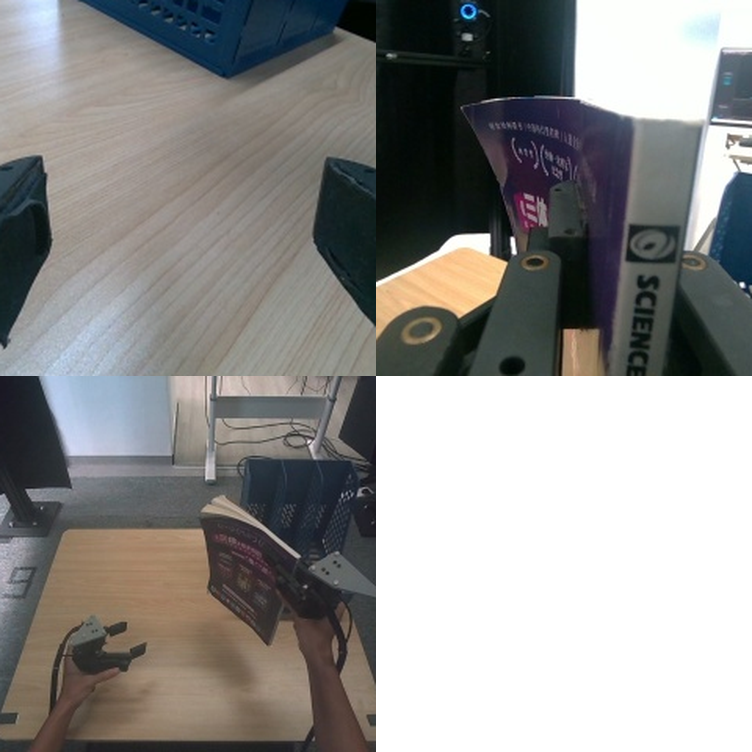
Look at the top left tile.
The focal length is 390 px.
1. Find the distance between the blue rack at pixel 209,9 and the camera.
0.349 metres.
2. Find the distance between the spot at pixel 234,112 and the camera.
0.321 metres.
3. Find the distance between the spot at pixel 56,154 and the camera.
0.241 metres.
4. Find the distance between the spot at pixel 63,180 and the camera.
0.225 metres.
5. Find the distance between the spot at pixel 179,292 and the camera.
0.188 metres.
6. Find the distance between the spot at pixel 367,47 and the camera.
0.501 metres.
